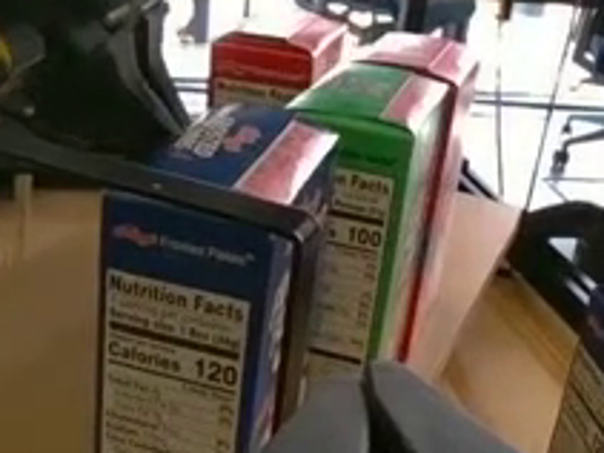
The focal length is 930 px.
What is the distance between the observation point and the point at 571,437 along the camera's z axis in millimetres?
313

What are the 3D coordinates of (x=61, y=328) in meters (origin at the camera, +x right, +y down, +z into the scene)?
(-0.101, 0.042, 0.385)

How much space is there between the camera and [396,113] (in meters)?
0.292

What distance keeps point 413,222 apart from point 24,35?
16.4 centimetres

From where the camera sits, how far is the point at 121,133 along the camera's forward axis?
0.421m

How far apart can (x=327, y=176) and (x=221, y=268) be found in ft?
0.189

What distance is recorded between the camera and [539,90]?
352.2 centimetres

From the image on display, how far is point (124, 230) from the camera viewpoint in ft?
0.707

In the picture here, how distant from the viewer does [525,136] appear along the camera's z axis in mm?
3521

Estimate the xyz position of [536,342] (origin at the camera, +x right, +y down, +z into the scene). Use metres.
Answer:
(0.129, 0.064, 0.517)

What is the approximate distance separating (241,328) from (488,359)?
303mm

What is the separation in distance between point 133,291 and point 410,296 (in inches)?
6.53

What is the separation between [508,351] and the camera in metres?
0.506

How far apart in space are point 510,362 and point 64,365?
243 mm

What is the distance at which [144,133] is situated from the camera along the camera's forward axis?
42.2cm

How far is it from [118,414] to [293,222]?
0.240 feet

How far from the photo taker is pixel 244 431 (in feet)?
0.746

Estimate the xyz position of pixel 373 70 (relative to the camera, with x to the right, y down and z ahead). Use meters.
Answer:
(0.025, -0.055, 0.332)
